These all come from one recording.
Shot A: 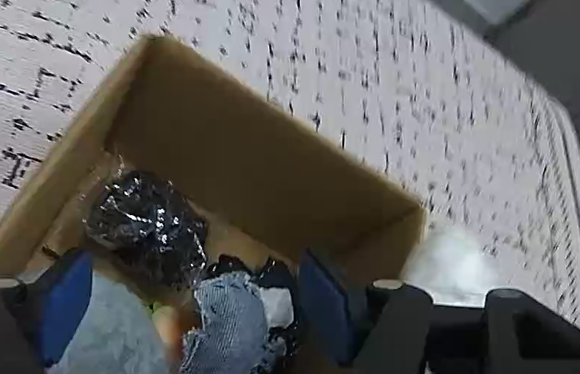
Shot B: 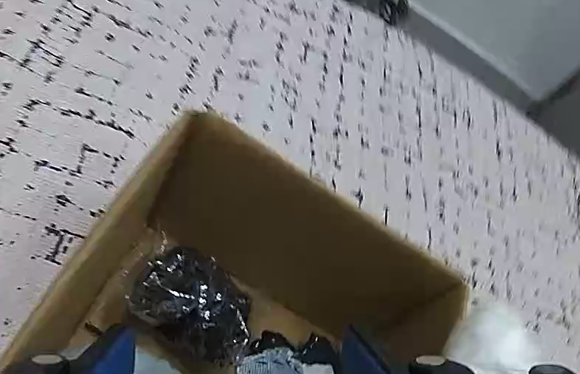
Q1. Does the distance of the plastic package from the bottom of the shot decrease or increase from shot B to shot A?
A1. Increase

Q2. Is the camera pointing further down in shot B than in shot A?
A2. No

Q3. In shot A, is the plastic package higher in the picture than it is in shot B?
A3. Yes

